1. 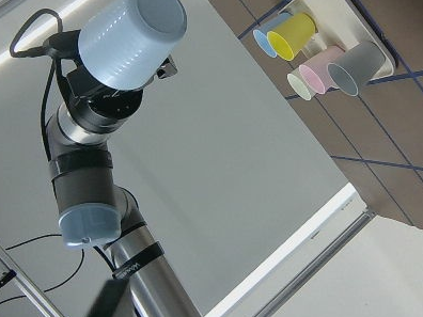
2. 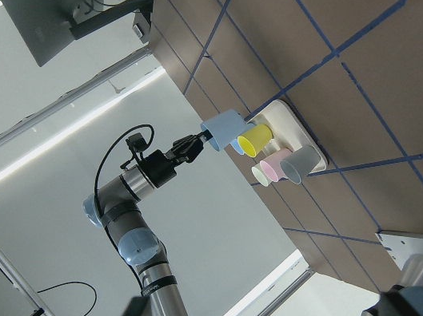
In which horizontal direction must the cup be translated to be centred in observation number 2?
left
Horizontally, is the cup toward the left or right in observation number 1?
right
